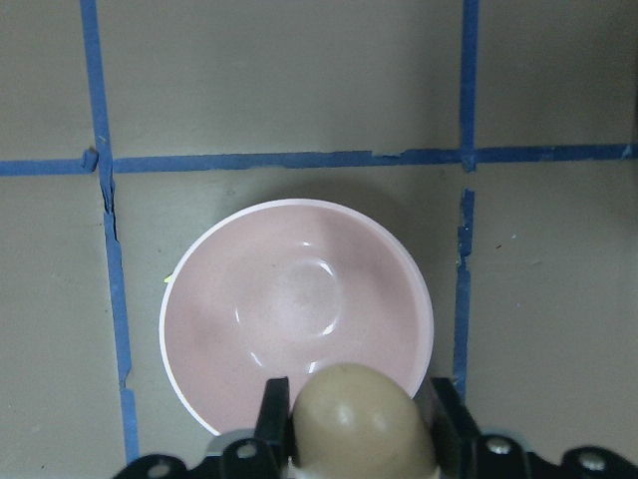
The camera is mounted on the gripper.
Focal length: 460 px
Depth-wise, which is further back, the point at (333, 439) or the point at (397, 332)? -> point at (397, 332)
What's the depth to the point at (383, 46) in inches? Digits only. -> 11.4
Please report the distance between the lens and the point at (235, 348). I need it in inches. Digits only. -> 12.0
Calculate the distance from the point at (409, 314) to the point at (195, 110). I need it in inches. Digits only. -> 7.3
